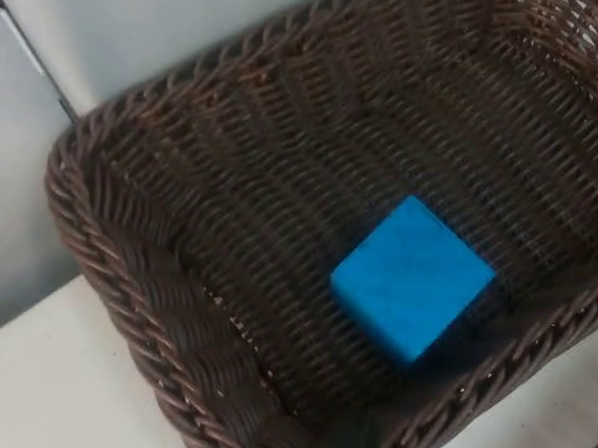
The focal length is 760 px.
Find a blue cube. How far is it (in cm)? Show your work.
Position in the image: (411, 277)
Edge pixels: (366, 238), (450, 322)
Span in the image = sqrt((450 - 366)**2 + (322 - 238)**2) = 119 px
True span ~ 4.8 cm
Distance = focal length * true span / span in the image = 760 * 4.8 / 119 = 30.7 cm
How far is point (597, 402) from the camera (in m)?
0.36
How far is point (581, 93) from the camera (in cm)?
39.3
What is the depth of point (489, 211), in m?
0.37
